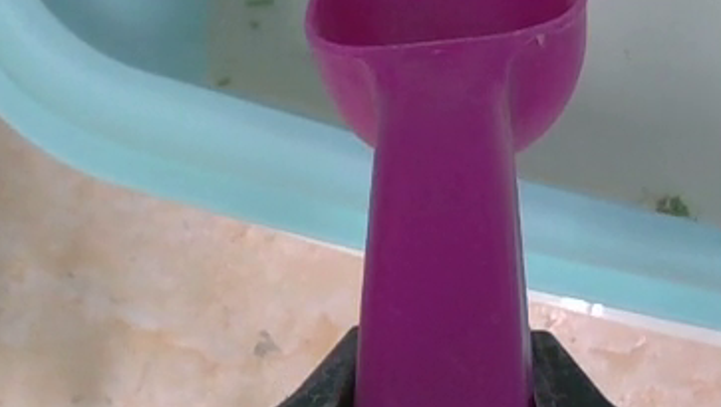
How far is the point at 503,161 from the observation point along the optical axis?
0.131 m

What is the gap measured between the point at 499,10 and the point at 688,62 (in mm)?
198

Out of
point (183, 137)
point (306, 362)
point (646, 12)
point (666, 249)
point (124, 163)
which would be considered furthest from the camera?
point (306, 362)

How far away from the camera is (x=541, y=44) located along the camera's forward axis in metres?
0.153

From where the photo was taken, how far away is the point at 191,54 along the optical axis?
275 mm

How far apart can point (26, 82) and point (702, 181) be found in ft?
0.895

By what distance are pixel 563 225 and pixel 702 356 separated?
20.9cm

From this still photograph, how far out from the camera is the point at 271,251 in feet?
1.279

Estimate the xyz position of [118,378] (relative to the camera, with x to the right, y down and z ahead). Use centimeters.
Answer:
(-10.8, 7.9, 40.5)

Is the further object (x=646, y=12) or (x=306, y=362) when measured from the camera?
(x=306, y=362)

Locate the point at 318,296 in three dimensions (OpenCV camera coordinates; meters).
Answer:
(-0.017, 0.042, 0.392)

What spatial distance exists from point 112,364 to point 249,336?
6.3 centimetres

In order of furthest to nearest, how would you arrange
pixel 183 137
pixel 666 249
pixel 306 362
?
pixel 306 362 > pixel 183 137 > pixel 666 249

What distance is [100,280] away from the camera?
0.397 m

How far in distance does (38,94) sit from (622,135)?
0.233m

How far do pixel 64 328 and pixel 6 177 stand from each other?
70mm

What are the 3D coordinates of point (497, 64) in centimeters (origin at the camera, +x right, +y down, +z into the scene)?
(2.4, -2.4, 14.7)

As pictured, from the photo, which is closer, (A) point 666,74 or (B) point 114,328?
(A) point 666,74

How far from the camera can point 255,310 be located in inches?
15.56

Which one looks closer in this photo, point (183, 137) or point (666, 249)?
point (666, 249)

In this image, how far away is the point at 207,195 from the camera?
10.95 inches

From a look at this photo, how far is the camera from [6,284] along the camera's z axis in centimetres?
39.9

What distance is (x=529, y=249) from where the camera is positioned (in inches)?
9.07
